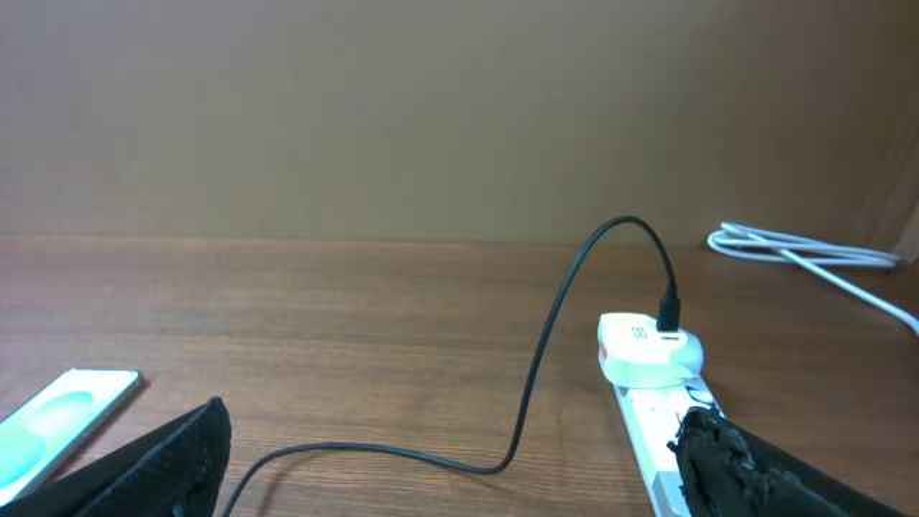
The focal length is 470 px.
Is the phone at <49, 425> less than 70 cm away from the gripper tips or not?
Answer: yes
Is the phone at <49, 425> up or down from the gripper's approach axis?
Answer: down
